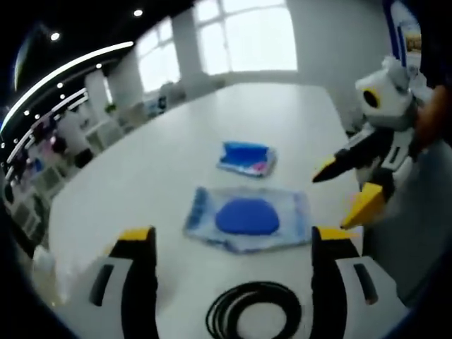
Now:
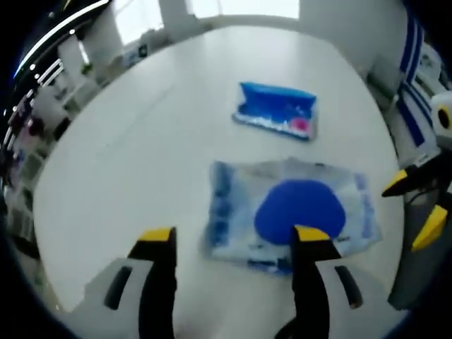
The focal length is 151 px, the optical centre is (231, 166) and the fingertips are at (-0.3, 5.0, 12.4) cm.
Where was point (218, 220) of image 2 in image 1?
[194, 215]
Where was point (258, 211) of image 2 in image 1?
[218, 213]
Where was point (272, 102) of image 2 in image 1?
[242, 154]
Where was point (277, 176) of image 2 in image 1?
[232, 196]
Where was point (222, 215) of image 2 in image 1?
[197, 213]
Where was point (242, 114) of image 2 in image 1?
[223, 163]
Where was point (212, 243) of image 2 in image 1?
[189, 227]
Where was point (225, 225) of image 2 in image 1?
[198, 219]
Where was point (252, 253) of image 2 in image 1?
[211, 236]
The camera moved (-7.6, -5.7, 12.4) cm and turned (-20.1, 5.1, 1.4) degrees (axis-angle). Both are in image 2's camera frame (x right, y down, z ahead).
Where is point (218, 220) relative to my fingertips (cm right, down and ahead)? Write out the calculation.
Match in image 1: (194, 215)
Lens distortion: small
Without the rotation = (194, 215) rotated by (20.1, -5.1, -1.4) degrees = (182, 162)
Parallax in y = 162 - 220 = -58 px
Pixels from centre = 162 - 166 = -4 px
Depth = (focal length * move down - pixels from centre * move ahead) / parallax = (151 * (-5.7) - (-4) * 12.4) / (-58) = (-860.7 - (-49.6)) / (-58) = -811.1 / (-58) = 14.0 cm
Right of the camera: about -1.3 cm
Down from the camera: about 5.3 cm
From the fingertips = (right, down, depth) - fingertips = (-1.3, 5.3, 14.0) - (-0.3, 5.0, 12.4) = (-1.0, 0.3, 1.6) cm
Would the fingertips close on that exact spot? no
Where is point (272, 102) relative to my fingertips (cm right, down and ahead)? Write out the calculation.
Match in image 1: (242, 154)
Lens distortion: too large to triangulate
Depth by eye: about 22.9 cm
Right of the camera: about 6.8 cm
Down from the camera: about -10.6 cm
From the fingertips = (right, down, depth) - fingertips = (6.8, -10.6, 22.9) - (-0.3, 5.0, 12.4) = (7.1, -15.6, 10.5) cm
Would the fingertips close on that exact spot? no
